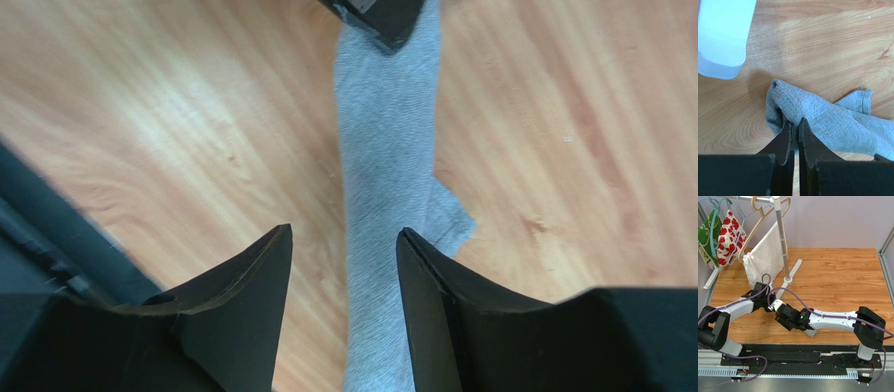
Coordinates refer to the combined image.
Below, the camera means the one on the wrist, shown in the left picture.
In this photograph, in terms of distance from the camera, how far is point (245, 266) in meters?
0.10

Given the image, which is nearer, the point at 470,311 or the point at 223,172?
the point at 470,311

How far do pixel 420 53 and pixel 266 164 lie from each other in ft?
0.34

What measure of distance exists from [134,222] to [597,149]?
0.29 meters

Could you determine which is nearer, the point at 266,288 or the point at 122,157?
the point at 266,288

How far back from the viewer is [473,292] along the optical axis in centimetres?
7.9

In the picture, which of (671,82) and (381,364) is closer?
(381,364)

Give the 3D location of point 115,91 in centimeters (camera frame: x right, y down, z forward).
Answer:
(-11.6, -5.3, 17.7)

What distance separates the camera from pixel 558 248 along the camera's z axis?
0.24 meters

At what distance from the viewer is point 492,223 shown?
22.7 cm

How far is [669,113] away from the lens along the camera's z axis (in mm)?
227

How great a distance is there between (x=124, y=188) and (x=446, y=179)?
183 mm

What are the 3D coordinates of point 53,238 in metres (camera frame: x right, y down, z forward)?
(-0.162, 0.024, 0.193)

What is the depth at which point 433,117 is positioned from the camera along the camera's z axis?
0.20 m

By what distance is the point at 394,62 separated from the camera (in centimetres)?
18.4

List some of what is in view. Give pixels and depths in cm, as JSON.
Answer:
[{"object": "roll", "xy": [386, 163], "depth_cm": 17.2}]

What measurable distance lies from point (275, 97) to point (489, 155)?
132 millimetres

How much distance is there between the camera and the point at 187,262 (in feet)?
0.67
